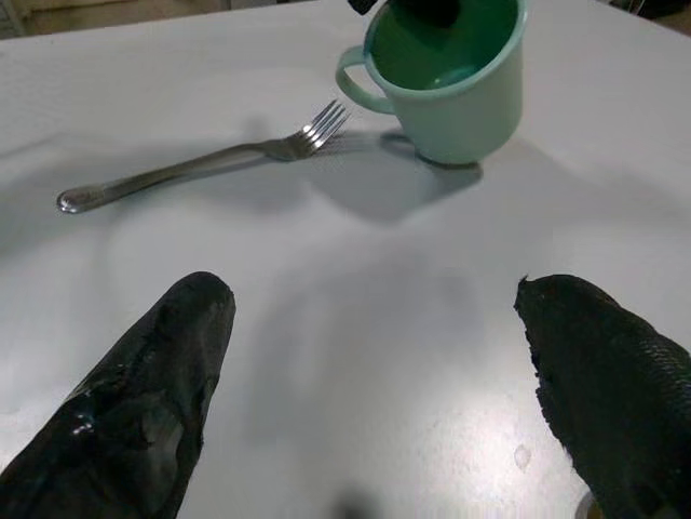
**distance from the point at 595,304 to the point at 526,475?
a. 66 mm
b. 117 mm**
b. 117 mm

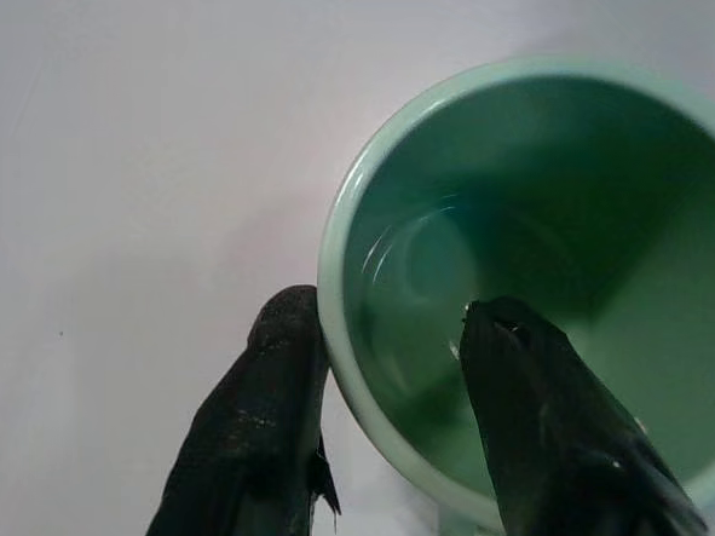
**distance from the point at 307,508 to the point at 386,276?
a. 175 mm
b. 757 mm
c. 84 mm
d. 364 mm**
c. 84 mm

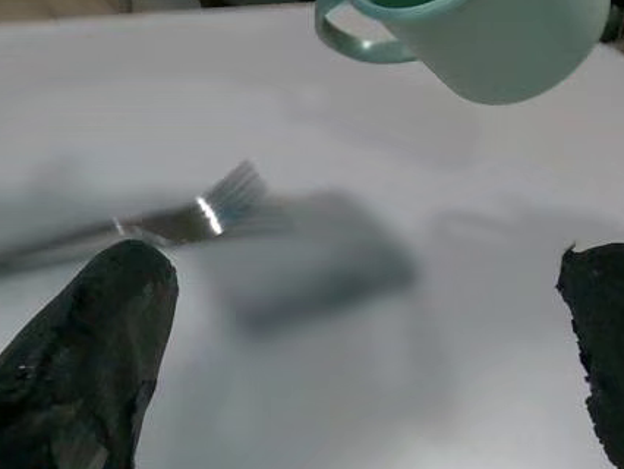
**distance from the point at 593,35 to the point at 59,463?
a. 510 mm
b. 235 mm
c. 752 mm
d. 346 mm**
b. 235 mm

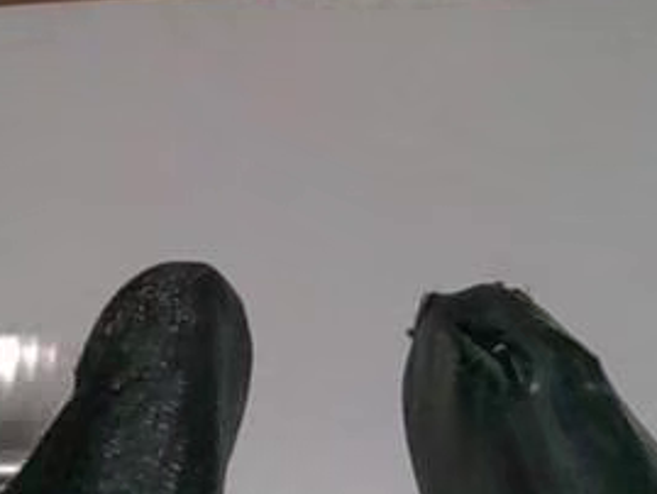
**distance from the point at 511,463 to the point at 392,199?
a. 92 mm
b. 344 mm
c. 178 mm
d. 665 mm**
b. 344 mm

